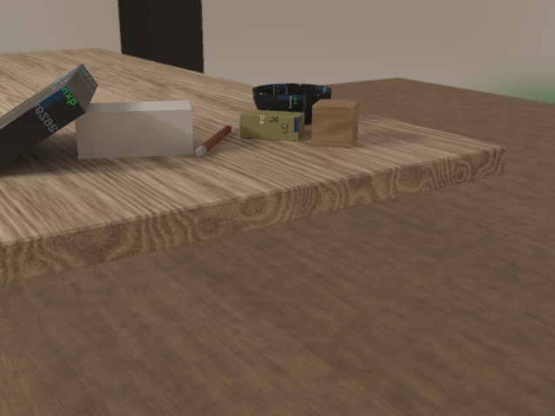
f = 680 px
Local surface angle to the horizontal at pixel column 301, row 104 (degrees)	79
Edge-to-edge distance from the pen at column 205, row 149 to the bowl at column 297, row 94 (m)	0.042
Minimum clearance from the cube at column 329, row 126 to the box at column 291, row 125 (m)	0.018
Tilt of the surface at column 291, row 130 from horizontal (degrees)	90
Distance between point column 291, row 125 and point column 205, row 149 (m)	0.107
